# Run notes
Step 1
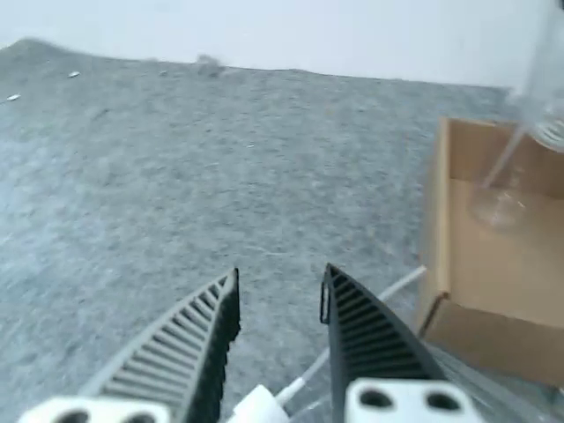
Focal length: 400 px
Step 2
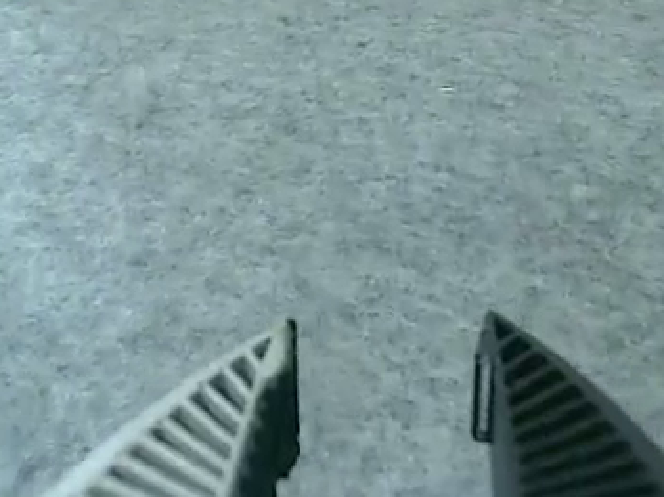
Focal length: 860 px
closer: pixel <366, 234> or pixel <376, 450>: pixel <376, 450>
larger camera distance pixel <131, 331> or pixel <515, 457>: pixel <131, 331>
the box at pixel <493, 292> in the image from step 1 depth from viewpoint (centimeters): 22
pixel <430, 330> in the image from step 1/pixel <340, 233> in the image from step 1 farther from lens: pixel <340, 233> in the image from step 1
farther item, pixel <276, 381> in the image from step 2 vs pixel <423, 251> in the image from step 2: pixel <423, 251> in the image from step 2
